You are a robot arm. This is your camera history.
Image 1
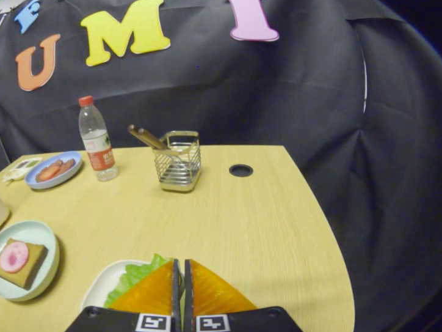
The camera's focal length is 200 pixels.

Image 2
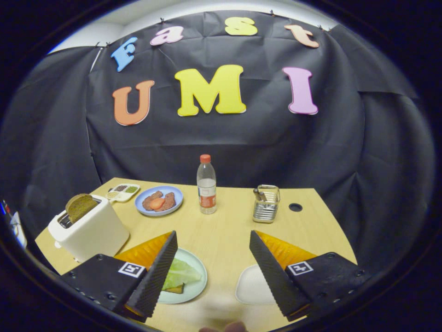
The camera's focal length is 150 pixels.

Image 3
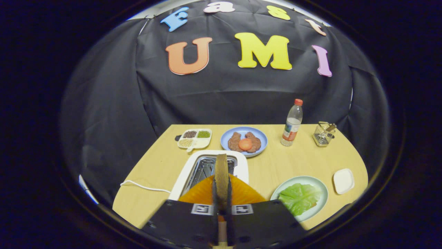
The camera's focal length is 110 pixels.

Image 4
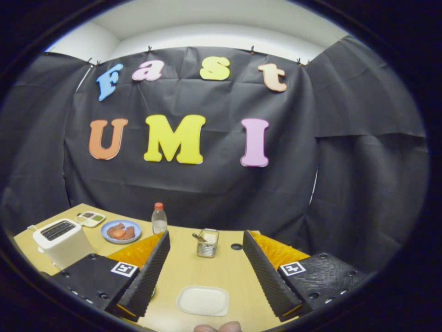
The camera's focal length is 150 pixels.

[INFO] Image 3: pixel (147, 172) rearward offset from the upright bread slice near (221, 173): 8.0in
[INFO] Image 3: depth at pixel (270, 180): 11.9in
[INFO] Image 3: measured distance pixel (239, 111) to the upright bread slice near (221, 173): 25.0in
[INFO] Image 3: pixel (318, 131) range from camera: 16.8in
